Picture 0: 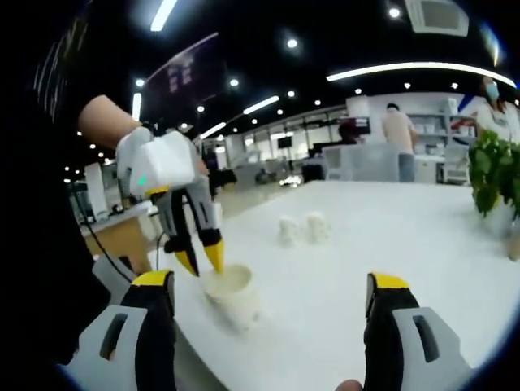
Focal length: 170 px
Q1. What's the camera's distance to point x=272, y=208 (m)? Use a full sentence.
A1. The picture puts point x=272, y=208 at a depth of 0.833 m.

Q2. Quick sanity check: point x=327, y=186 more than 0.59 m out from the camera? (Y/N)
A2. Y.

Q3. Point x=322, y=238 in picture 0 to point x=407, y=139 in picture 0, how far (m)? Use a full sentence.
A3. Between point x=322, y=238 in picture 0 and point x=407, y=139 in picture 0, the distance is 2.231 m.

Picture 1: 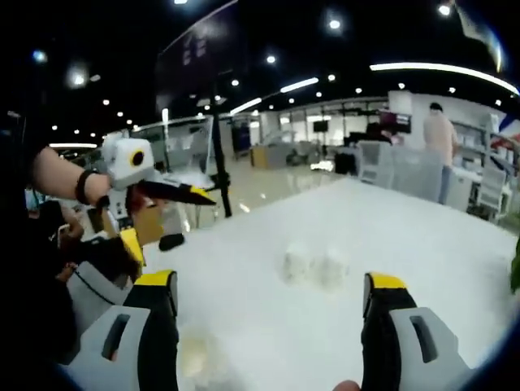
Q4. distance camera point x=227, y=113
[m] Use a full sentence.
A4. Point x=227, y=113 appears at a camera distance of 5.293 m.

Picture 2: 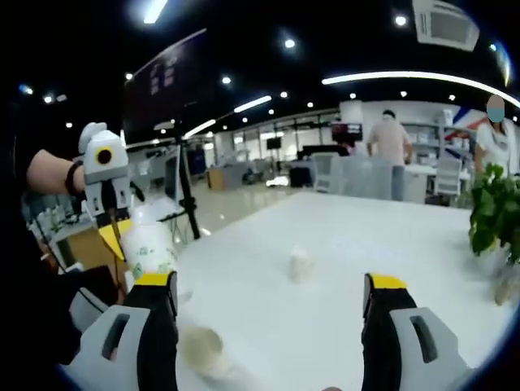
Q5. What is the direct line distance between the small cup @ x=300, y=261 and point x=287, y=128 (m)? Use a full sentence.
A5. distance from the small cup @ x=300, y=261 to point x=287, y=128 is roughly 6.055 m

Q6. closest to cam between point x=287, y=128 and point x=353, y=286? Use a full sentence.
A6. Point x=287, y=128 and point x=353, y=286 differ in depth, and the closer of them is point x=353, y=286.

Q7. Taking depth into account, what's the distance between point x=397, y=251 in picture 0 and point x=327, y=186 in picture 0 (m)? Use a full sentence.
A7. The 3D distance between point x=397, y=251 in picture 0 and point x=327, y=186 in picture 0 comes to 0.797 m.

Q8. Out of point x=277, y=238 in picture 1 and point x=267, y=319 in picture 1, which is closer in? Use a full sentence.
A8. Of point x=277, y=238 in picture 1 and point x=267, y=319 in picture 1, the camera is closer to point x=267, y=319 in picture 1.

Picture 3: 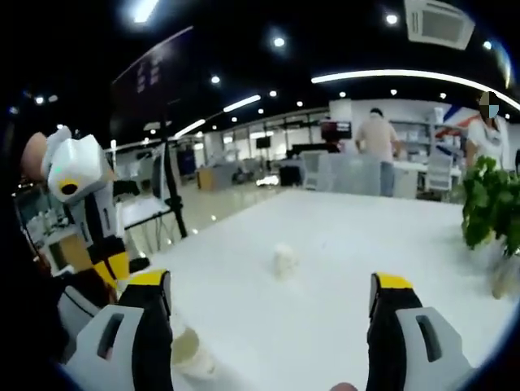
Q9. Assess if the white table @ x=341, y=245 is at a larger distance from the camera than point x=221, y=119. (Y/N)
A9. N.

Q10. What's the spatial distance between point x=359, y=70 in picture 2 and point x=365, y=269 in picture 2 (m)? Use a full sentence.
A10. distance from point x=359, y=70 in picture 2 to point x=365, y=269 in picture 2 is roughly 3.856 m

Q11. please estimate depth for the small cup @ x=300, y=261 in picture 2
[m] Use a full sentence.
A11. Seen from the camera, the small cup @ x=300, y=261 in picture 2 lies at a depth of 0.375 m.

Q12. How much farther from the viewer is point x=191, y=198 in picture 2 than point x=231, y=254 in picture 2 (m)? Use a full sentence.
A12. The extra depth of point x=191, y=198 in picture 2 over point x=231, y=254 in picture 2 is 0.219 m.

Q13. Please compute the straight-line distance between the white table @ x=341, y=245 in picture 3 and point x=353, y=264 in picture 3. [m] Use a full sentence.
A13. Measured in 3D, the distance from the white table @ x=341, y=245 in picture 3 to point x=353, y=264 in picture 3 is 0.109 m.

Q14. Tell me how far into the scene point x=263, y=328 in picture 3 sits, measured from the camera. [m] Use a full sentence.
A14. The camera depth at point x=263, y=328 in picture 3 is 0.255 m.

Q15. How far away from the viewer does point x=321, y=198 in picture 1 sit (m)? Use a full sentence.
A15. The distance from the camera to point x=321, y=198 in picture 1 comes out to 0.800 m.

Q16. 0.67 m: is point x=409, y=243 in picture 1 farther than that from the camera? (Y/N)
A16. N.

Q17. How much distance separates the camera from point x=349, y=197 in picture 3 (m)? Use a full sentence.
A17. The depth of point x=349, y=197 in picture 3 is 0.961 m.

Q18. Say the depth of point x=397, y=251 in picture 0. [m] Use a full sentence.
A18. The camera sees point x=397, y=251 in picture 0 at a depth of 0.317 m.

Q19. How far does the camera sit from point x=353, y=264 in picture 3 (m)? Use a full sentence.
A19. Seen from the camera, point x=353, y=264 in picture 3 lies at a depth of 0.396 m.

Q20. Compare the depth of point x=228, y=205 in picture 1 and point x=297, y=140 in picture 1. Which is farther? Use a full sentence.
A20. For point x=228, y=205 in picture 1 versus point x=297, y=140 in picture 1, the deeper object is point x=297, y=140 in picture 1.

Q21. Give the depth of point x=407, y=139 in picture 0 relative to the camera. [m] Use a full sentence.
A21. Judging by eye, point x=407, y=139 in picture 0 is 1.624 m from the camera.

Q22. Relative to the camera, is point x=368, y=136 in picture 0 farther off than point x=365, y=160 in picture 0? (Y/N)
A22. Y.

